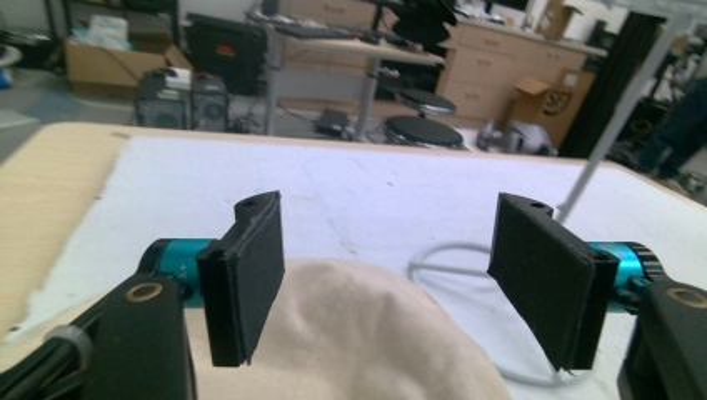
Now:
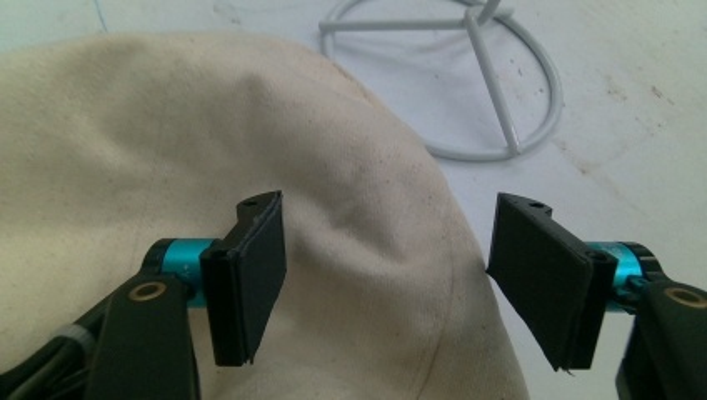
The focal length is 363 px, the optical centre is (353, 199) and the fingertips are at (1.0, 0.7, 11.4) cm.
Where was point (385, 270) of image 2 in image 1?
out of view
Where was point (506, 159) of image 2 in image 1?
[553, 386]
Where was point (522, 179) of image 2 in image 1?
out of view
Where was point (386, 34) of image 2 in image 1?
[454, 275]
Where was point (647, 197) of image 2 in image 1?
out of view
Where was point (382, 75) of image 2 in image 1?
[452, 304]
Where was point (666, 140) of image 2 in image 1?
out of view
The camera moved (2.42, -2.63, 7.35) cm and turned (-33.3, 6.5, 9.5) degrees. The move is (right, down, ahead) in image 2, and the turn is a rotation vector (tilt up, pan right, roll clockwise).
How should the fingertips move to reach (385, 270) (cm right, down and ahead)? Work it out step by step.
Same point in image 1: out of view, so can't triangulate
Depth ~ 8.8 cm
Right of the camera = (x - centre x) * depth / focal length = (385 - 353) * 8.8 / 363 = 0.8 cm
Down from the camera = (y - centre y) * depth / focal length = (270 - 199) * 8.8 / 363 = 1.7 cm
From the fingertips = (right, down, depth) - fingertips = (0.8, 1.7, 8.8) - (1.0, 0.7, 11.4) = (-0.2, 1.0, -2.6) cm
Between the fingers? maybe
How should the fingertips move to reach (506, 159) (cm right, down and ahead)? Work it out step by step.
Same point in image 1: (553, 386)
Lens distortion: small, but there's too little parallax to triangulate reliably
Depth ~ 17.8 cm
Right of the camera = (x - centre x) * depth / focal length = (506 - 353) * 17.8 / 363 = 7.5 cm
Down from the camera = (y - centre y) * depth / focal length = (159 - 199) * 17.8 / 363 = -2.0 cm
From the fingertips = (right, down, depth) - fingertips = (7.5, -2.0, 17.8) - (1.0, 0.7, 11.4) = (6.5, -2.7, 6.4) cm
Between the fingers? no
